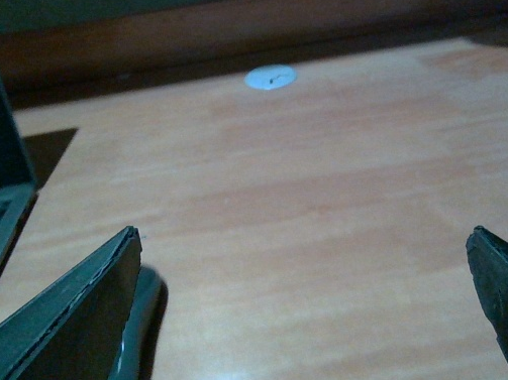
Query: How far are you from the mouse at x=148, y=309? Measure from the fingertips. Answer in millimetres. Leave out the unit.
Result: 168
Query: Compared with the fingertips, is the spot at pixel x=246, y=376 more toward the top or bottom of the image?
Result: bottom
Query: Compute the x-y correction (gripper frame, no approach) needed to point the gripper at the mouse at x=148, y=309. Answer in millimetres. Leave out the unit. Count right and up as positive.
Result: (-77, -126)
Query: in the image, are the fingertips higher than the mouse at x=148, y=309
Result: yes
